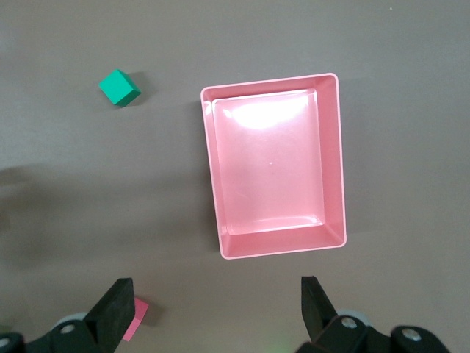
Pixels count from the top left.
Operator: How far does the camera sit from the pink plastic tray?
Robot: Approximately 60.7 centimetres.
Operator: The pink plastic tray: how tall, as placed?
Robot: Approximately 8.3 centimetres.
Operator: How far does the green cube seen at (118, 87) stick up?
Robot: Approximately 5.1 centimetres.
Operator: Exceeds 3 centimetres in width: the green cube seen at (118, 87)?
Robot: Yep.
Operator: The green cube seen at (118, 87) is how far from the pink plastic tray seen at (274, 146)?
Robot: Approximately 33.0 centimetres.
